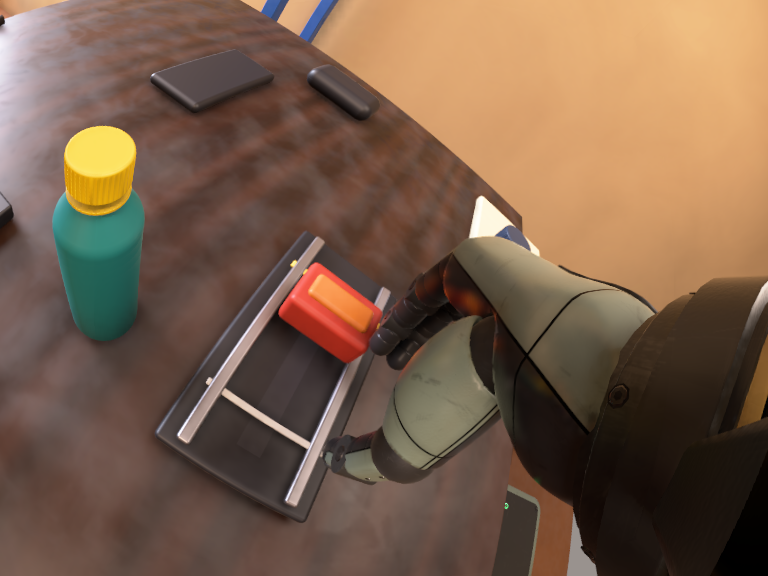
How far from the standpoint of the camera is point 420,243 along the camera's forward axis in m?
0.372

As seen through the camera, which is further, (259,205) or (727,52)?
(727,52)

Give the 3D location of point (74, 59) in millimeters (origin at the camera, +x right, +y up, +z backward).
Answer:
(-300, 221, -218)

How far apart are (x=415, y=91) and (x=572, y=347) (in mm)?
947

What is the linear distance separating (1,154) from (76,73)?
4.83 inches

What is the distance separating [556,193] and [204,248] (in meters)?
0.938

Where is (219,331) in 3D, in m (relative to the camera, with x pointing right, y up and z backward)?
(-0.098, -0.026, -0.205)

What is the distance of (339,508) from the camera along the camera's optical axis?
0.190m

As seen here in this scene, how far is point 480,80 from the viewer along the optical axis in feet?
2.585

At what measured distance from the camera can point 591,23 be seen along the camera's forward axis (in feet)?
1.975

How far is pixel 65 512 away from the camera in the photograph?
4.09 inches

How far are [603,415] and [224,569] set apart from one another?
0.188 metres

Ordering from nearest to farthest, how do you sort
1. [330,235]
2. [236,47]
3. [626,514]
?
[626,514] < [330,235] < [236,47]

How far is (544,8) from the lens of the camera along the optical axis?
619 mm

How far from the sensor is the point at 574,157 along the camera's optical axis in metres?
0.834

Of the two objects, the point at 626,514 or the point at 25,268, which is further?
the point at 25,268

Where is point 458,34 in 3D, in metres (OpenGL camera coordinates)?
(0.178, 0.605, -0.726)

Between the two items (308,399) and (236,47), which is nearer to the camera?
(308,399)

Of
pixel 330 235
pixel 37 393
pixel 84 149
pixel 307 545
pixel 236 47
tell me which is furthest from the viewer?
pixel 236 47

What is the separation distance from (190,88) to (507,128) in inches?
31.02

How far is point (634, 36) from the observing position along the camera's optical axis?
1.899 feet

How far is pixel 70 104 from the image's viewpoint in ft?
0.659

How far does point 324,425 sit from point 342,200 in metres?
0.212
